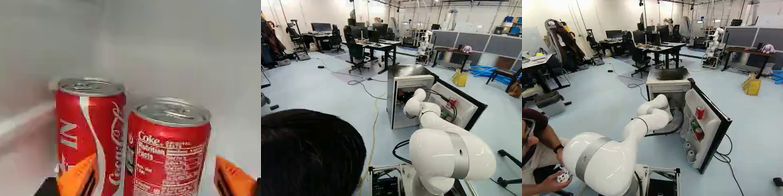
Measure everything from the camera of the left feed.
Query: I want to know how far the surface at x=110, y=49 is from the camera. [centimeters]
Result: 27.8 centimeters, roughly.
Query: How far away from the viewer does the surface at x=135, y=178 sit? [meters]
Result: Maybe 0.158 meters.
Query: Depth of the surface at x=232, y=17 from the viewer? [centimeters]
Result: The surface at x=232, y=17 sits about 23.3 centimeters away.
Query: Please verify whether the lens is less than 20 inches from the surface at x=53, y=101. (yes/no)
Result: Yes
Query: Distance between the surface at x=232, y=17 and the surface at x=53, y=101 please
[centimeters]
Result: About 18.9 centimeters.
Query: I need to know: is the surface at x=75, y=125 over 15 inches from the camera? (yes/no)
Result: No
